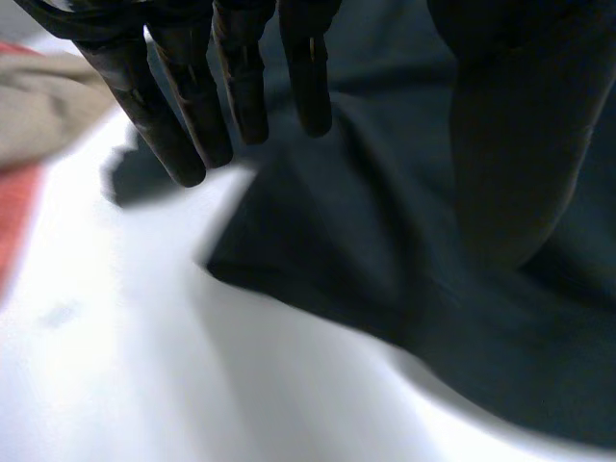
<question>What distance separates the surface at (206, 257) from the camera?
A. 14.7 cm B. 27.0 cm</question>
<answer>B.</answer>
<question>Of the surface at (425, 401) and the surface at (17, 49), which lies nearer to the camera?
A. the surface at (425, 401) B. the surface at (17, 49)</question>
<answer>A.</answer>
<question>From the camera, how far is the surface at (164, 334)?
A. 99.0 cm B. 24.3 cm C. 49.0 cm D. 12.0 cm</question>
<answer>B.</answer>
